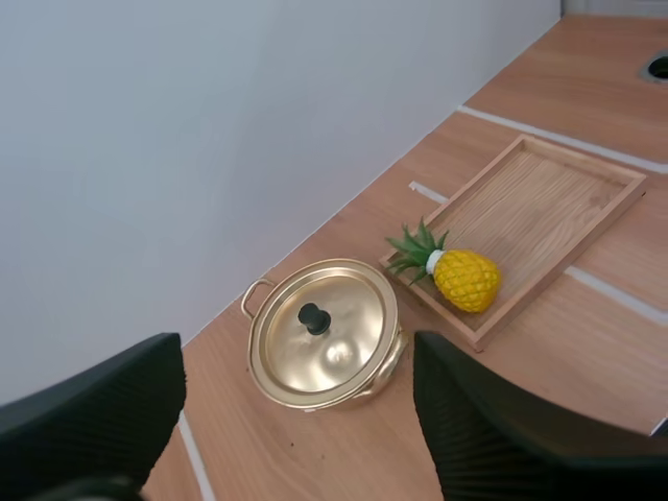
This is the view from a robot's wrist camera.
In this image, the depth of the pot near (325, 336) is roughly 41.0 cm.
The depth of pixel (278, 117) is 50.1 cm.
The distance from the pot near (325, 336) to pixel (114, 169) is 28.0 cm.
